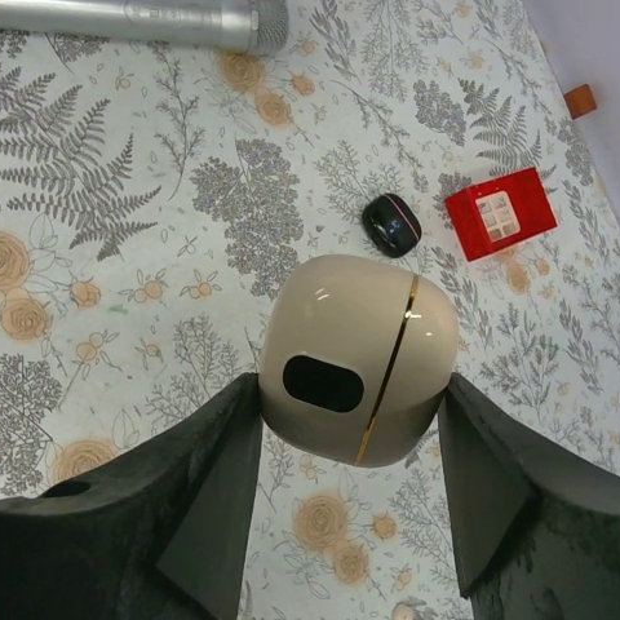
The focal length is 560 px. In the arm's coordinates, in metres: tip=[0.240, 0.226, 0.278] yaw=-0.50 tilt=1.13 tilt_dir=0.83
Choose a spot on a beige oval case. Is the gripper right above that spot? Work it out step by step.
Beige oval case: at (361, 341)
Where the gripper would land: (349, 384)
Gap right in the image ~ -0.011 m, ignoring height (the point only appears right of the landing spot because of the viewpoint)
Gap up in the image ~ 0.007 m
Image right, in the arm's axes = (cos(yaw), sin(yaw)) = (cos(-0.50), sin(-0.50)) = (0.878, -0.479)
Image up, in the arm's axes = (-sin(yaw), cos(yaw)) = (0.479, 0.878)
Move = gap right * image right + gap up * image up = -0.011 * (0.878, -0.479) + 0.007 * (0.479, 0.878) = (-0.006, 0.011) m
New position = tip + move = (0.240, 0.226) + (-0.006, 0.011) = (0.234, 0.237) m
Length of the move = sqrt((-0.006)**2 + 0.011**2) = 0.013 m
Lined up (within 0.02 m)? 0.013 < 0.02, so yes
